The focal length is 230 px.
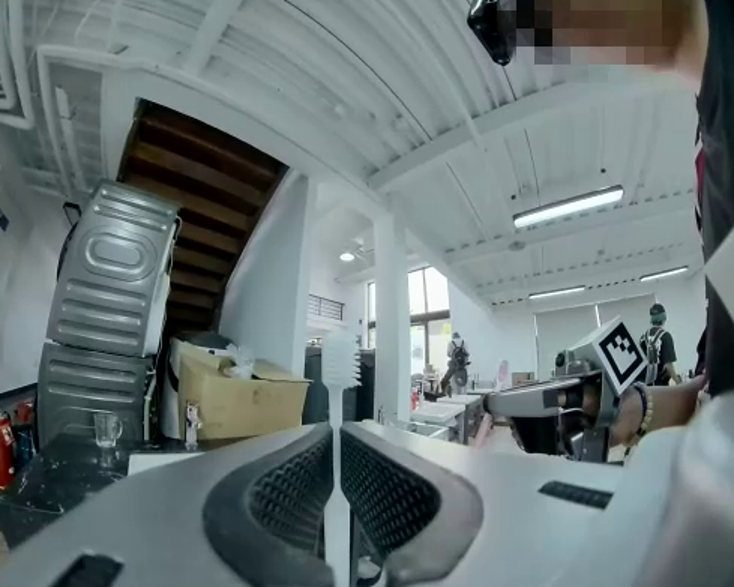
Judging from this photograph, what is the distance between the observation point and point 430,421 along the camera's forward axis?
179.1 cm

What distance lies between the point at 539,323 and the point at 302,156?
664.3cm

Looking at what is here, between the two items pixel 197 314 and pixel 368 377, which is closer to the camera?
pixel 368 377

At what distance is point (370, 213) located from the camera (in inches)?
87.69

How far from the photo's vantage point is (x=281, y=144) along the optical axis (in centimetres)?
139.7

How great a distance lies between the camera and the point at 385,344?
194.3 centimetres

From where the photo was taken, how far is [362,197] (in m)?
1.998

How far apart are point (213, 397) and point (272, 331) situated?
0.818 m

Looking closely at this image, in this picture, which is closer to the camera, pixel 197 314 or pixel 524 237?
pixel 197 314

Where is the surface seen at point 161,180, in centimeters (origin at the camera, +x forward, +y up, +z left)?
(128.5, 96.6, 159.3)

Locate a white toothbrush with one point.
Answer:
(336,362)

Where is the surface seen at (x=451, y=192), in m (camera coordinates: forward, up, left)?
(2.311, 1.063, -0.903)

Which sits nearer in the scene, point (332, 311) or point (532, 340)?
point (332, 311)

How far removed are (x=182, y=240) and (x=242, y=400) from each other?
1.729 m

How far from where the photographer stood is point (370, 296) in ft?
15.335

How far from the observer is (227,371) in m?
0.885

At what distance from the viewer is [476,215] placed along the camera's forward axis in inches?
103.03

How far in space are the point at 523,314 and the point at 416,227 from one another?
15.816 ft
